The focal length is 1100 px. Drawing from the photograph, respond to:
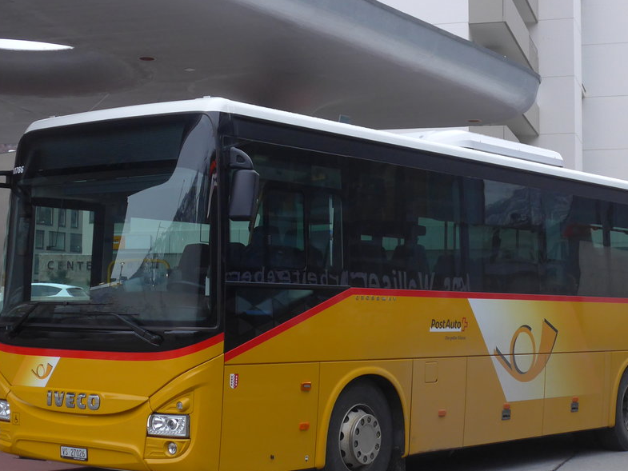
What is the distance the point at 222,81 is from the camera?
1614 cm

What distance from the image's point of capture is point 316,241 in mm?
9323

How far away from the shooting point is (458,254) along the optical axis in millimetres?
10853

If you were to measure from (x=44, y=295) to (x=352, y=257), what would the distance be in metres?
2.64

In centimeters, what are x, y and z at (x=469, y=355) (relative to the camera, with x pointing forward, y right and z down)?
(1095, 154, 119)

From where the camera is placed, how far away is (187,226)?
27.7ft

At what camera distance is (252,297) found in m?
8.71

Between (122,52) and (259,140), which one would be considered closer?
(259,140)

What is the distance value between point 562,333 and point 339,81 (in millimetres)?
5627

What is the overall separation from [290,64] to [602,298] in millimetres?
5323

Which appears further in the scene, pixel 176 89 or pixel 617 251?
pixel 176 89

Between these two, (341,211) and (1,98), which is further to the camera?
(1,98)

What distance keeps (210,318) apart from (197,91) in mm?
8954

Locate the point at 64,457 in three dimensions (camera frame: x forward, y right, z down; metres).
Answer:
(8.69, -1.96, 1.74)

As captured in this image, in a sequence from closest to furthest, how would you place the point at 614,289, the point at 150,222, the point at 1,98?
1. the point at 150,222
2. the point at 614,289
3. the point at 1,98

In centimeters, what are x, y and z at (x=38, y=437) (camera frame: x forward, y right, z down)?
(893, -222, 162)

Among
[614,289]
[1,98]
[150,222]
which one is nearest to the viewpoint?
[150,222]

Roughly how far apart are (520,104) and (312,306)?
985 centimetres

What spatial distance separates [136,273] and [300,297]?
56.3 inches

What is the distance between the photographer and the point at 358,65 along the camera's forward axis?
606 inches

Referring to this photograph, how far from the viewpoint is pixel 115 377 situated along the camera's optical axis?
334 inches

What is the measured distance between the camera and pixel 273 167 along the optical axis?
9036mm

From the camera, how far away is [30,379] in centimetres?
906
